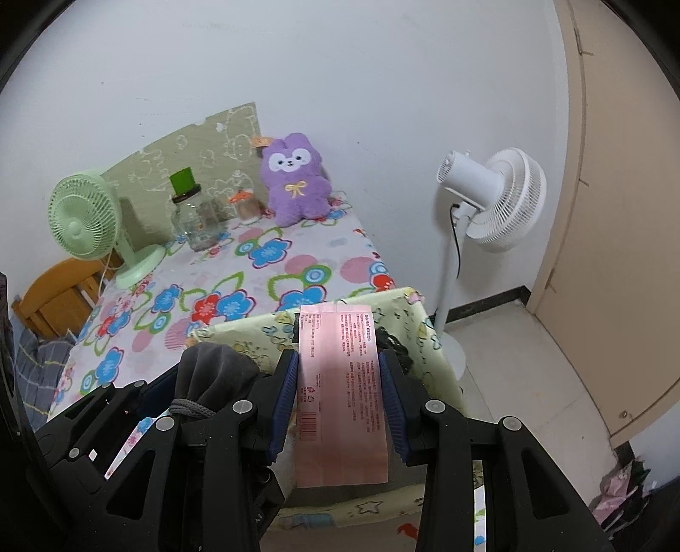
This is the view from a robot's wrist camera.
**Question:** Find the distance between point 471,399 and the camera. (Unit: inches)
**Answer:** 34

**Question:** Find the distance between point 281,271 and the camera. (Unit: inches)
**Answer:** 16

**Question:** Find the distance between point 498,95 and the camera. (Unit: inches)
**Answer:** 20

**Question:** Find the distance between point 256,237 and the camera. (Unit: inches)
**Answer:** 21

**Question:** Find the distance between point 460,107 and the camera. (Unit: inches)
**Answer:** 21

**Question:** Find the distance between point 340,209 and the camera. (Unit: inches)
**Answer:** 22

